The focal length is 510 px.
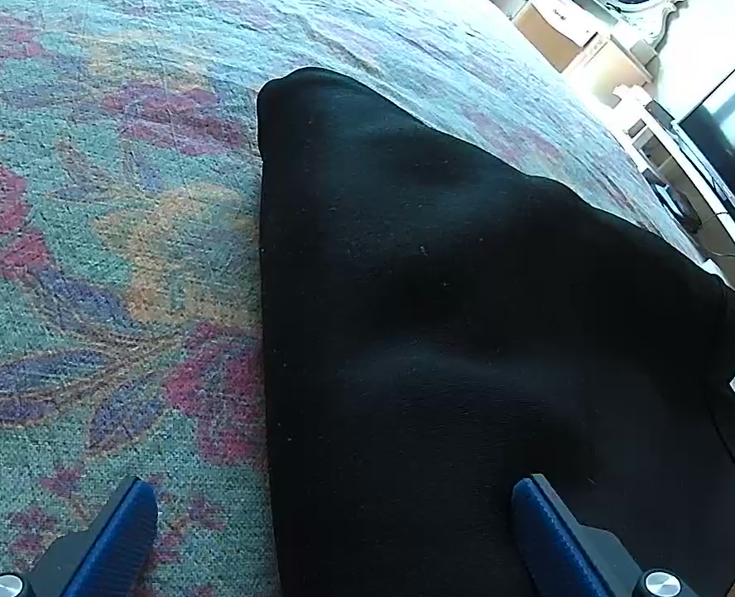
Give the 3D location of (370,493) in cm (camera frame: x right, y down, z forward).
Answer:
(0.1, 4.4, 11.0)

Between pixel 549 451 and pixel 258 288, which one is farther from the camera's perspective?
pixel 258 288

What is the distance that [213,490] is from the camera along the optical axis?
0.12 metres

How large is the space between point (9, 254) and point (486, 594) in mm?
164

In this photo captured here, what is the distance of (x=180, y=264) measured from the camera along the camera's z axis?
0.544 ft

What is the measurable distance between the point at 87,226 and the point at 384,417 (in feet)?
0.39

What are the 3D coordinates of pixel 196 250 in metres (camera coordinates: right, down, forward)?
(-0.061, -0.018, 0.174)

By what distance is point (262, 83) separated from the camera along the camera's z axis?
0.894ft

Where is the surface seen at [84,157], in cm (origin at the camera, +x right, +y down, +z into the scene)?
(-10.9, -5.8, 17.0)

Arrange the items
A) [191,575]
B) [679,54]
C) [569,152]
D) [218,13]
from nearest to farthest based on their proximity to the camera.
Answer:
1. [191,575]
2. [218,13]
3. [569,152]
4. [679,54]

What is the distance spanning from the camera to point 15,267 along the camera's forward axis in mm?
128

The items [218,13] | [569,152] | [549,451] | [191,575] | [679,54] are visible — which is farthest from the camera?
[679,54]

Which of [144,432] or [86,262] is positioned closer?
[144,432]

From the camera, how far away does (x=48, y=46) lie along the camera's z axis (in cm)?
19.7

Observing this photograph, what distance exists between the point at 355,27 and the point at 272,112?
0.32 meters

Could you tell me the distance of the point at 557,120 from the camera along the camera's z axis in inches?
28.11

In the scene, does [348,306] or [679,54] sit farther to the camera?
[679,54]

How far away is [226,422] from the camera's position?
14.1 centimetres

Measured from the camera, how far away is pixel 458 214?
0.541 feet

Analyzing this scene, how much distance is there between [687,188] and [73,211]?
7.372 feet

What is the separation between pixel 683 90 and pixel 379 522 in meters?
2.73

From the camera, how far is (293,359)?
0.464 feet

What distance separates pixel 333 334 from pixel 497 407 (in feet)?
0.16
